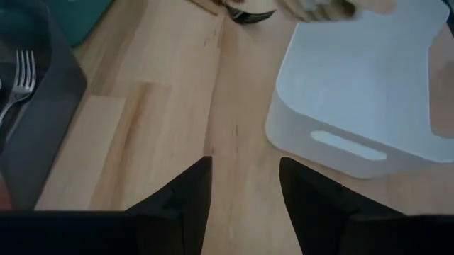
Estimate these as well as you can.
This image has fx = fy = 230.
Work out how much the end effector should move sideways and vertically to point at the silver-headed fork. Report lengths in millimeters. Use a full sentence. The horizontal and vertical correction to target the silver-headed fork is 233mm left and 17mm up.
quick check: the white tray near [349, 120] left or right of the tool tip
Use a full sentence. Relative to my fingers, the white tray is on my right.
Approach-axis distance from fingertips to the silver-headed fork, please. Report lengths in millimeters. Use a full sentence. For the fingertips to be even with the silver-headed fork, the arm must advance 152mm.
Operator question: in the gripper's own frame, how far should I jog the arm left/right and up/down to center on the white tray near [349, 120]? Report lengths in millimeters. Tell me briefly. The gripper should go 129mm right and 25mm down.
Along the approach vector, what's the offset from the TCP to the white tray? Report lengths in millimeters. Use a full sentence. The approach-axis offset between the TCP and the white tray is 157mm.
